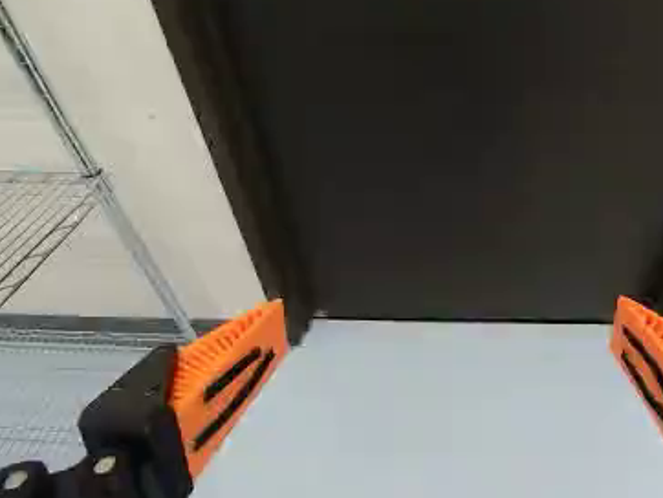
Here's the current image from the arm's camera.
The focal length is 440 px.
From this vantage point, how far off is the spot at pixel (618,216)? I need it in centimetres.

About 81.6 cm.

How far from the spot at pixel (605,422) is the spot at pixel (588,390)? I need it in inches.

~2.9 in

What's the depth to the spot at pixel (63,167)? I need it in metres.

The camera is 0.975 m from the spot at pixel (63,167).

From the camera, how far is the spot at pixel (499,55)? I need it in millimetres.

It's roughly 653 mm from the lens.

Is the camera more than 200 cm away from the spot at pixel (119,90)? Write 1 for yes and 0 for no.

0

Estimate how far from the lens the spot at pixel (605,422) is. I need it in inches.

About 34.6 in.

